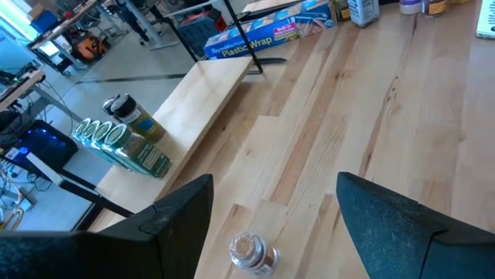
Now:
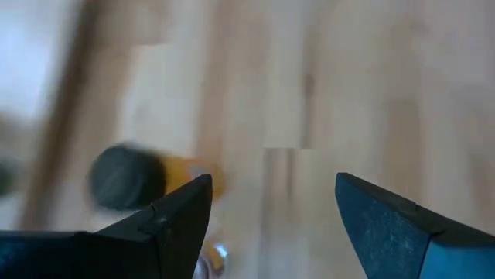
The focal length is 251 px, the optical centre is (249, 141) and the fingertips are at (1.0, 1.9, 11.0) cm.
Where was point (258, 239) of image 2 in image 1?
[302, 256]
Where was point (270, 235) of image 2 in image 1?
[311, 256]
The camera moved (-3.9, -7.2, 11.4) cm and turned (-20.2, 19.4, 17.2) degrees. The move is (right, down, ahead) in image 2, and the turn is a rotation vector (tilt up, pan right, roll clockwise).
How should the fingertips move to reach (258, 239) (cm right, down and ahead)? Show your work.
Same point in image 1: (302, 256)
Lens distortion: small
Corrected for the turn = (302, 256) rotated by (20.2, -19.4, -17.2) degrees = (231, 153)
Shift in y = 153 - 239 = -86 px
Pixels from centre = 153 - 141 = 12 px
Depth = (focal length * move down - pixels from centre * move ahead) / shift = (251 * (-7.2) - 12 * 11.4) / (-86) = (-1807.2 - 136.8) / (-86) = -1944 / (-86) = 22.6 cm
Right of the camera = (x - centre x) * depth / focal length = (258 - 249) * 22.6 / 251 = 0.8 cm
Down from the camera = (y - centre y) * depth / focal length = (239 - 141) * 22.6 / 251 = 8.8 cm
Offset = (right, down, depth) - fingertips = (0.8, 8.8, 22.6) - (1.0, 1.9, 11.0) = (-0.2, 6.9, 11.6) cm
If I closed now, would that point be between the fingertips? no
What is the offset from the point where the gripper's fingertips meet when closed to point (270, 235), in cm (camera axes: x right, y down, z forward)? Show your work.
Same point in image 1: (311, 256)
Lens distortion: small
Corrected for the turn = (311, 256) rotated by (20.2, -19.4, -17.2) degrees = (239, 150)
Shift in y = 150 - 235 = -85 px
Pixels from centre = 150 - 141 = 9 px
Depth = (focal length * move down - pixels from centre * move ahead) / shift = (251 * (-7.2) - 9 * 11.4) / (-85) = (-1807.2 - 102.6) / (-85) = -1909.8 / (-85) = 22.5 cm
Right of the camera = (x - centre x) * depth / focal length = (270 - 249) * 22.5 / 251 = 1.9 cm
Down from the camera = (y - centre y) * depth / focal length = (235 - 141) * 22.5 / 251 = 8.4 cm
Offset = (right, down, depth) - fingertips = (1.9, 8.4, 22.5) - (1.0, 1.9, 11.0) = (0.9, 6.5, 11.5) cm
If I closed now, would that point be between the fingertips? no
